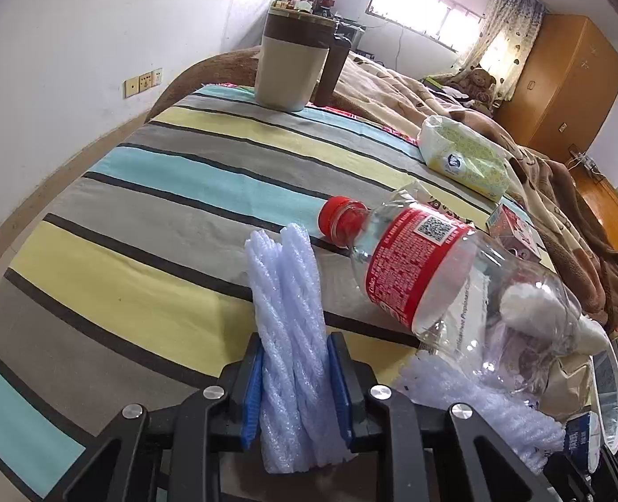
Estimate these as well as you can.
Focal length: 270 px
From the lens, the striped bed near (x=147, y=234) is about 0.146 m away.
From the lens, the point at (x=257, y=80) is about 0.296 m away.
From the lens, the point at (x=307, y=395) is about 0.094 m away.
From the lens, the point at (x=351, y=153) is about 0.278 m away.
